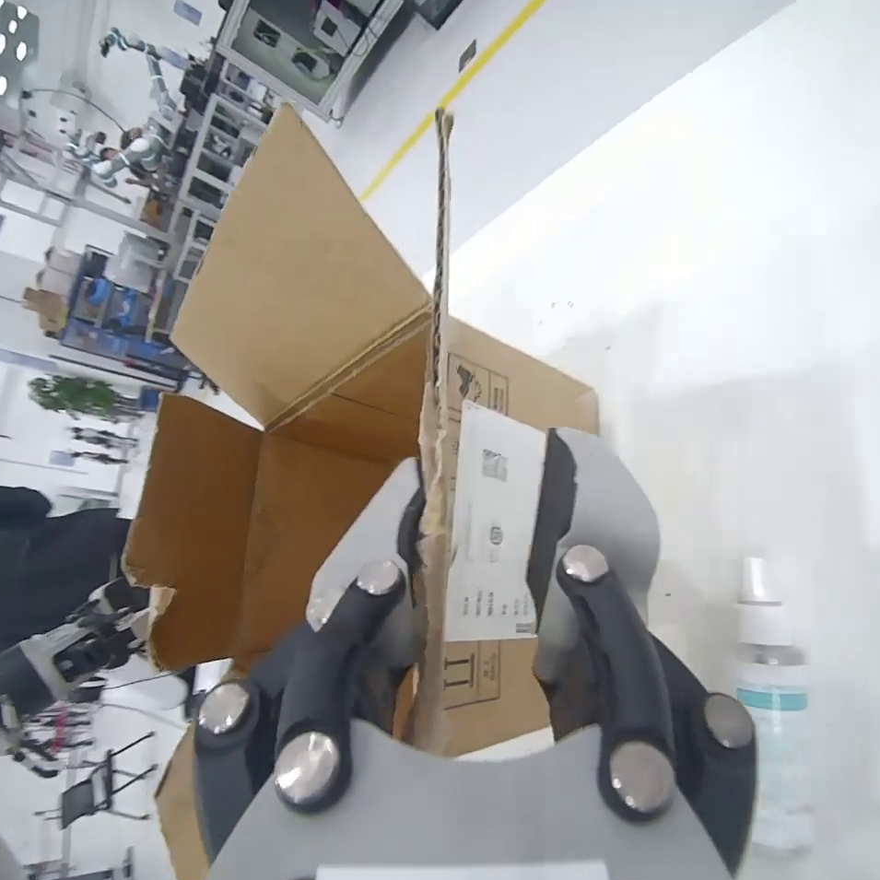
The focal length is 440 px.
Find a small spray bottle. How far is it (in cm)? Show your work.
Pixel: (769, 666)
Endpoints: (767, 579), (777, 852)
Span in pixels = √((777 - 767)² + (852 - 579)²) = 273 px
True span ≈ 13.0 cm
Depth = focal length × true span / span in pixels = 440 × 13.0 / 273 = 21.0 cm
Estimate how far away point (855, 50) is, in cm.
23.4
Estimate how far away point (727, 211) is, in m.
0.289
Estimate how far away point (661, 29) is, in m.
1.141
